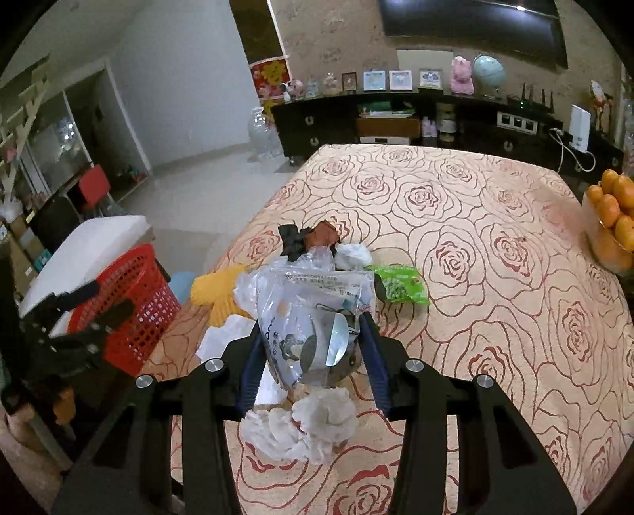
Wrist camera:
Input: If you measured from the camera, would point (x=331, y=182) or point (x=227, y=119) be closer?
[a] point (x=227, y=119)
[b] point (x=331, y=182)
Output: b
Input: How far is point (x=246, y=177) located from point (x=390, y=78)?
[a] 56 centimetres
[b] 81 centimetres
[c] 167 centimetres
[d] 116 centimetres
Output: d
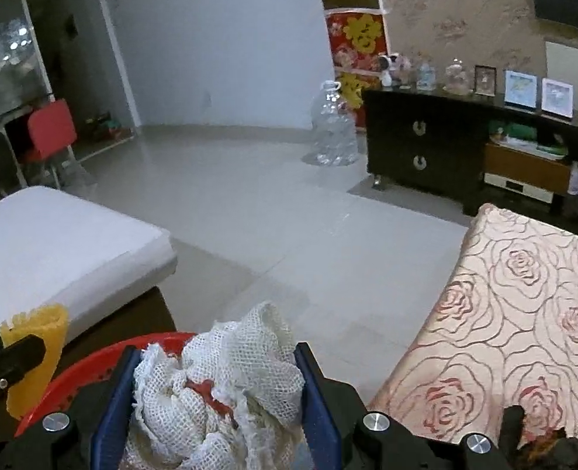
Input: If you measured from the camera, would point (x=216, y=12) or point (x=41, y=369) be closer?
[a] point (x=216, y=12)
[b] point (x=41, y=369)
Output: b
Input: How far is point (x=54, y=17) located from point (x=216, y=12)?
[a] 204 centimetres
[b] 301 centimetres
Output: b
